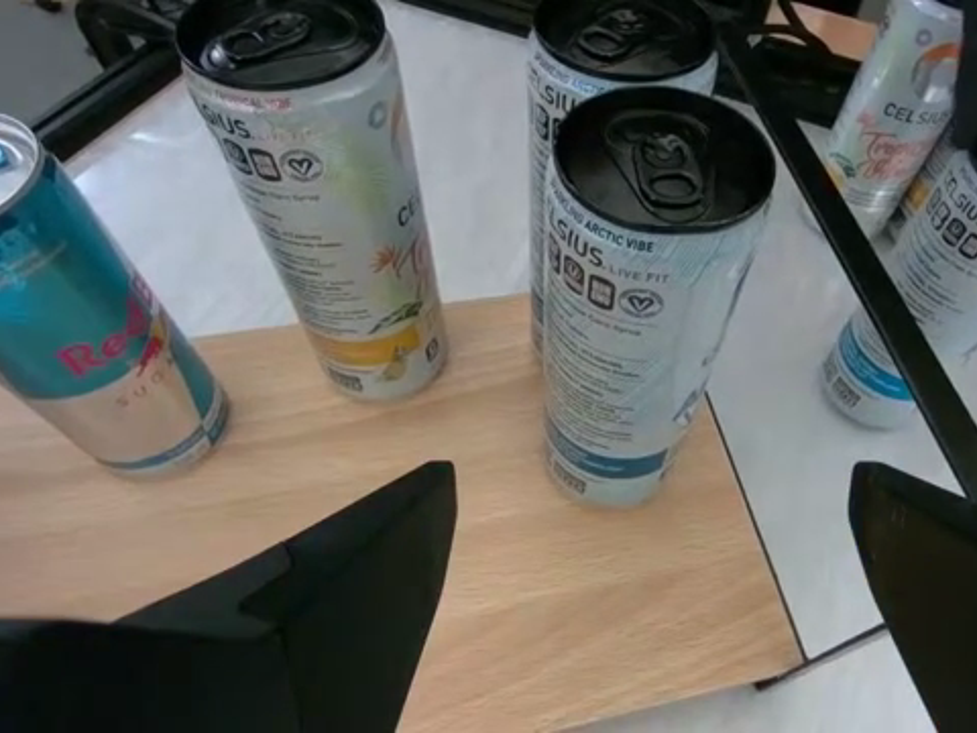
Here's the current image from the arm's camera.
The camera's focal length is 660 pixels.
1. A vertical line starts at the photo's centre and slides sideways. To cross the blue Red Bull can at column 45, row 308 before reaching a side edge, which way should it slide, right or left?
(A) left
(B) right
(A) left
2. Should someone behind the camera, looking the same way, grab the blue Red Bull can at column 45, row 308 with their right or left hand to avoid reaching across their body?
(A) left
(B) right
(A) left
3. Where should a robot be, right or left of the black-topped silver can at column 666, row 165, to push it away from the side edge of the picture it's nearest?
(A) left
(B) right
(B) right
